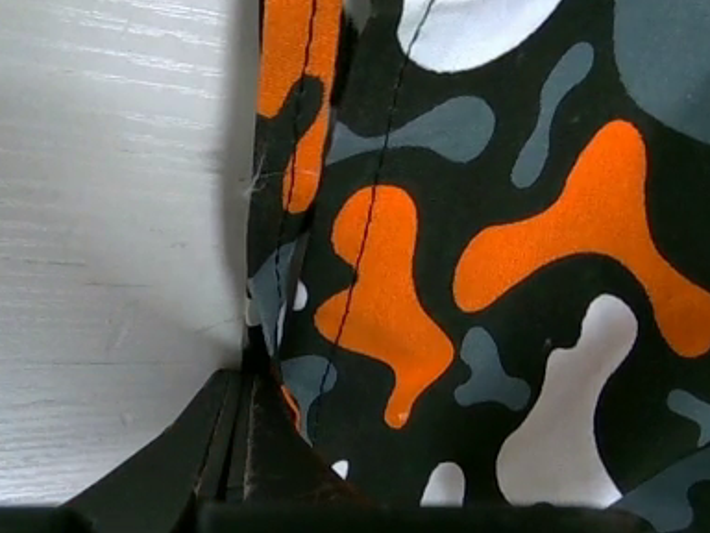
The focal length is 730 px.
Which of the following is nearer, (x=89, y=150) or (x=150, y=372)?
(x=89, y=150)

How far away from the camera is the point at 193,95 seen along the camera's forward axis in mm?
102

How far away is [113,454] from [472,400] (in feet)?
0.26

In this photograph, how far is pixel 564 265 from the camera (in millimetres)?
147

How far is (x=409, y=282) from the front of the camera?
0.14m

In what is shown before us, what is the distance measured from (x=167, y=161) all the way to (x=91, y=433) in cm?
6.1

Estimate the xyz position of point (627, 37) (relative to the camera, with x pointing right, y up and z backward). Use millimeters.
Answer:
(43, 36, -123)

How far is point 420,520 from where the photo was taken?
0.03 meters

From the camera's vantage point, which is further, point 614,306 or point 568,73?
point 614,306

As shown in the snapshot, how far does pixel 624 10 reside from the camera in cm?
11.9

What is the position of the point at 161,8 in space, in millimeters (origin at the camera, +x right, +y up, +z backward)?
(-25, 34, -93)

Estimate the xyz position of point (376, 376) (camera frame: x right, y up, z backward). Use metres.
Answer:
(0.004, -0.022, -0.148)

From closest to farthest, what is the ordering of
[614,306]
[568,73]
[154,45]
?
[154,45] → [568,73] → [614,306]

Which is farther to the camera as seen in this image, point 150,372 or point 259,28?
point 150,372

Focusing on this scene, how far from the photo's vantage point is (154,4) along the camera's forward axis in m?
0.09

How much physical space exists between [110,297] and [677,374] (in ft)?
0.42

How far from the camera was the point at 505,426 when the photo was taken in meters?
0.17

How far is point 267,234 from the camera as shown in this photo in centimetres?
11.6

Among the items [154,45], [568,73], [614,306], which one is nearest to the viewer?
[154,45]

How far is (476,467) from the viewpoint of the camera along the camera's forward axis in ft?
0.59

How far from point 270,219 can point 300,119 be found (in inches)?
0.68

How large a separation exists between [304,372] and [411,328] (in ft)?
0.07
